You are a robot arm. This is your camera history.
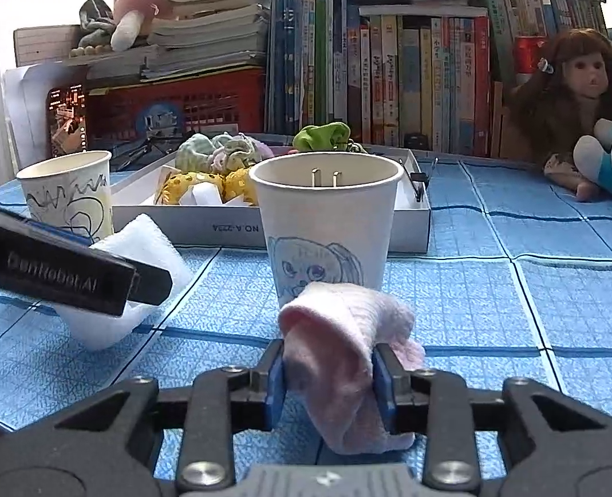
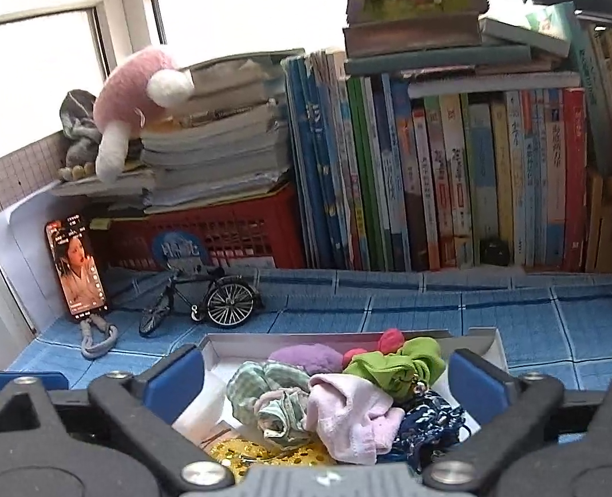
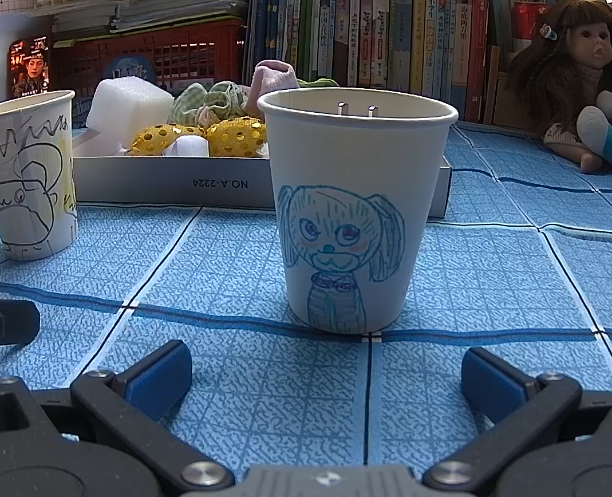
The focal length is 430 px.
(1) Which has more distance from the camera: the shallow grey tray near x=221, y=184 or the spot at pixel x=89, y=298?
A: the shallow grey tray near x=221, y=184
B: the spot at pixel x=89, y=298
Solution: A
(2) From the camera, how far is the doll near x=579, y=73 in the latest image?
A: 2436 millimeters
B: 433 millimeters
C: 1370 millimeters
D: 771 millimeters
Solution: B
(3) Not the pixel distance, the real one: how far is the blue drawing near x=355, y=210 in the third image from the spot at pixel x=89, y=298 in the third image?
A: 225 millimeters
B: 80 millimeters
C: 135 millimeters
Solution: C
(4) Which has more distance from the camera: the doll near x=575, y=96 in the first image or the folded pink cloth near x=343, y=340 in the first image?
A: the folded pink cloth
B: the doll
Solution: B
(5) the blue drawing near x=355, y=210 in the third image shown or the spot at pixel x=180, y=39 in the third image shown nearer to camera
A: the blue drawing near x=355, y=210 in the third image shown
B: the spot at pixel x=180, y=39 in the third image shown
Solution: A
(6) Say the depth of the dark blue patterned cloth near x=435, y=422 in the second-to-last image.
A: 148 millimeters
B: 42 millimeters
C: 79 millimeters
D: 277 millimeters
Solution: D
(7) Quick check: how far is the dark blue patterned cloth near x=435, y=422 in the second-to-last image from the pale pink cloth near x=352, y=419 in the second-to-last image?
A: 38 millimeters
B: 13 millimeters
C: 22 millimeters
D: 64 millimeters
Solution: D
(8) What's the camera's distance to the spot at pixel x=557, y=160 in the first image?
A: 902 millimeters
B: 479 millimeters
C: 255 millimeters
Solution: B
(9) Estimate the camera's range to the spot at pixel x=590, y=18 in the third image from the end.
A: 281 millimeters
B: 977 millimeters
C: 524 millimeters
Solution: C
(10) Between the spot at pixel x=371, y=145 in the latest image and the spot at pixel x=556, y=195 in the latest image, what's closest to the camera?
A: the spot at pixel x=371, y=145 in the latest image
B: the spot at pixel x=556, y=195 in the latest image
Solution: A
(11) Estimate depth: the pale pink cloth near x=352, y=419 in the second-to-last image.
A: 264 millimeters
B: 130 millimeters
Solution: A
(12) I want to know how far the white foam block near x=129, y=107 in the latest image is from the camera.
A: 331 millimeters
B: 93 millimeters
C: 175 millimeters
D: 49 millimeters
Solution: A
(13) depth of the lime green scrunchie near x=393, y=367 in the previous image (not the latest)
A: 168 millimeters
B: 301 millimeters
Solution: B
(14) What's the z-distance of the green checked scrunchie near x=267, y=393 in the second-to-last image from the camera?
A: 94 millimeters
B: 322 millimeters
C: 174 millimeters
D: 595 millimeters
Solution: B
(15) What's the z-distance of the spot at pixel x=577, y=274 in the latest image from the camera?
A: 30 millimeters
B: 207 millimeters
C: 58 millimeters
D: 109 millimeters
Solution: B
